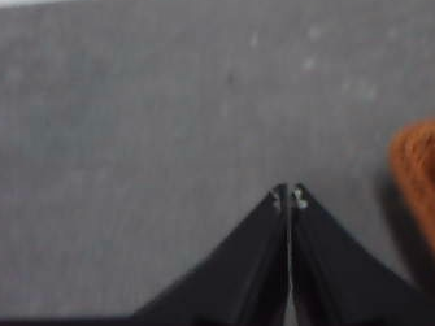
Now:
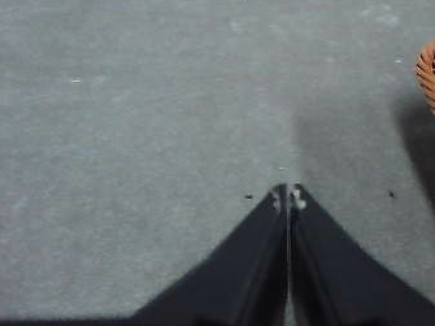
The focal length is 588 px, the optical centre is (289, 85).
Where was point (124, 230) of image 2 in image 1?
hidden
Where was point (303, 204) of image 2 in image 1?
on the gripper
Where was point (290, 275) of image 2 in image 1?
on the gripper
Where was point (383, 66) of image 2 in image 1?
[363, 142]
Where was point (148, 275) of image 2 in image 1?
out of view
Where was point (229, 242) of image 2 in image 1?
on the gripper
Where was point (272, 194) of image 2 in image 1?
on the gripper
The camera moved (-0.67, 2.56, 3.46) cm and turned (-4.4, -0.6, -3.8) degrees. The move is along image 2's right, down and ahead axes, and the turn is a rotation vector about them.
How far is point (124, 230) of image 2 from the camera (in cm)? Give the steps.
In image 1: hidden, so can't triangulate
Estimated depth: about 28.3 cm
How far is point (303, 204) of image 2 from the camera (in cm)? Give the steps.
In image 1: it moves with the camera, so can't triangulate
Estimated depth: about 11.9 cm
